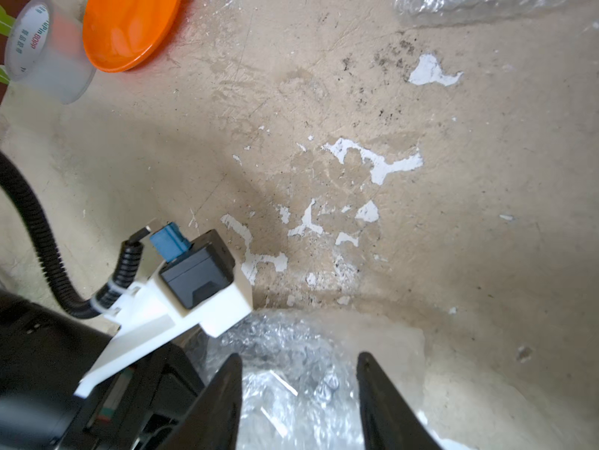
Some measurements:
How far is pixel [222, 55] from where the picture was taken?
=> 9.4 in.
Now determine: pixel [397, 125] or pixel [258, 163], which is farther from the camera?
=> Pixel [258, 163].
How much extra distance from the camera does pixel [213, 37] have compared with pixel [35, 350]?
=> 4.7 in.
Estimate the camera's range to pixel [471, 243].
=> 6.0 in.
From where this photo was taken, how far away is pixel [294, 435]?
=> 6.4 in.
